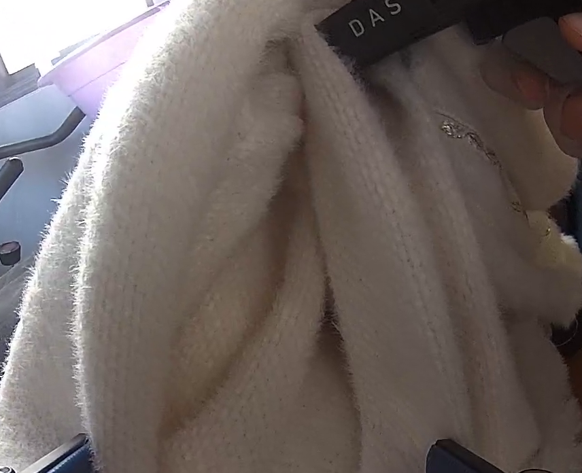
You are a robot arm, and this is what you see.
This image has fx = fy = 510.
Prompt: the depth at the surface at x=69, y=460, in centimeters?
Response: ~10.2 centimeters

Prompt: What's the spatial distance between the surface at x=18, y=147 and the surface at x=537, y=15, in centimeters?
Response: ~119.8 centimeters

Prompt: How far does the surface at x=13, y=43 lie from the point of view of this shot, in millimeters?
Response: ~1216 millimeters

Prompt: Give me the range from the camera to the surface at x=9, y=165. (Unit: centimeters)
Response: ~72.4 centimeters

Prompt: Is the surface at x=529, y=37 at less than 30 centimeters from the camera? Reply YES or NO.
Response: YES

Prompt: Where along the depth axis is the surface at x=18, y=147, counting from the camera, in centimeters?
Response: ~108.8 centimeters

